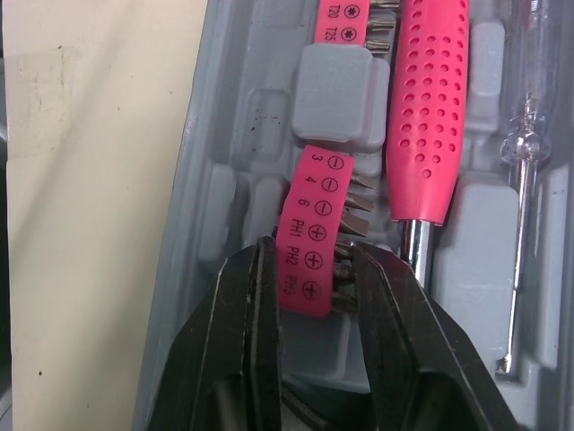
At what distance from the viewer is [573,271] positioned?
9.0 centimetres

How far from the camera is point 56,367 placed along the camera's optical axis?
0.12 meters

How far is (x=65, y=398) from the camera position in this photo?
0.12 meters

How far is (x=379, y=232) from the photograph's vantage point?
4.08 inches

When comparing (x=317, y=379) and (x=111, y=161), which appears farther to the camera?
(x=111, y=161)

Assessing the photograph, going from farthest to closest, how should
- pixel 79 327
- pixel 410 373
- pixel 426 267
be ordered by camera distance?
1. pixel 79 327
2. pixel 426 267
3. pixel 410 373

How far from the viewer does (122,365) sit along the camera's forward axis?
114 millimetres

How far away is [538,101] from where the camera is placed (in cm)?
10.2

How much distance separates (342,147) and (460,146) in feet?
0.11

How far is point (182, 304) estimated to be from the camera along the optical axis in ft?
0.33

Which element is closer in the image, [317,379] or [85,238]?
[317,379]

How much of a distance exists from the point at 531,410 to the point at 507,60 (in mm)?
99

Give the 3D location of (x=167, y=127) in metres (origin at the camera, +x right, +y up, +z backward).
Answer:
(-0.042, 0.032, -0.124)

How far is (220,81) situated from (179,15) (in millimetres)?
45

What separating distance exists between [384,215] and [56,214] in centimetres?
11.3

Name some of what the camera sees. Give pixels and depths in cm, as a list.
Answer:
- pink bit strip (313, 242): 9.5 cm
- pink dotted driver handle (430, 117): 9.7 cm

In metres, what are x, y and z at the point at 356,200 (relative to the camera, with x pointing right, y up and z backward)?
(0.020, 0.005, -0.102)

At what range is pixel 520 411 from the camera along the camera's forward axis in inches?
3.49
